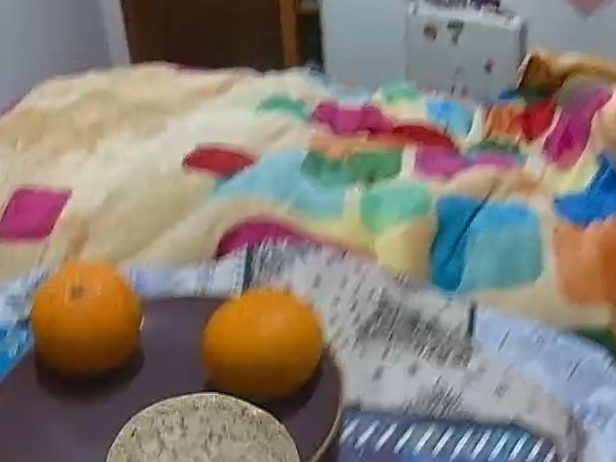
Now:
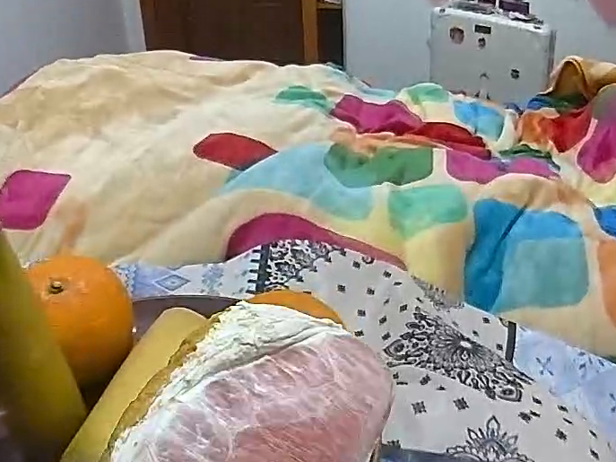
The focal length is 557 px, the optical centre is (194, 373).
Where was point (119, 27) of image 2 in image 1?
[102, 36]
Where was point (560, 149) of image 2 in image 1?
[528, 139]
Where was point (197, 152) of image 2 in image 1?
[186, 163]
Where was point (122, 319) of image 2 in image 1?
[131, 318]
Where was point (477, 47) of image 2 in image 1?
[450, 43]
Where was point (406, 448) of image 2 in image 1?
[367, 407]
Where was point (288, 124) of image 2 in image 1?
[268, 133]
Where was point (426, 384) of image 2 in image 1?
[387, 355]
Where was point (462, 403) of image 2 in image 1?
[415, 369]
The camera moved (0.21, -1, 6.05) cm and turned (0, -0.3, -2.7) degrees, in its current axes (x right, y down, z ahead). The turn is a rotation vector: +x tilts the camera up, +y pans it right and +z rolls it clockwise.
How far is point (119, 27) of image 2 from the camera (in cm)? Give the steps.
Match in image 1: (102, 36)
Lens distortion: too large to triangulate
Depth by eye ≈ 236.2 cm
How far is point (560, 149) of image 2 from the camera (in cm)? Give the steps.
Match in image 1: (528, 139)
Lens distortion: too large to triangulate
Depth by eye ≈ 70.4 cm
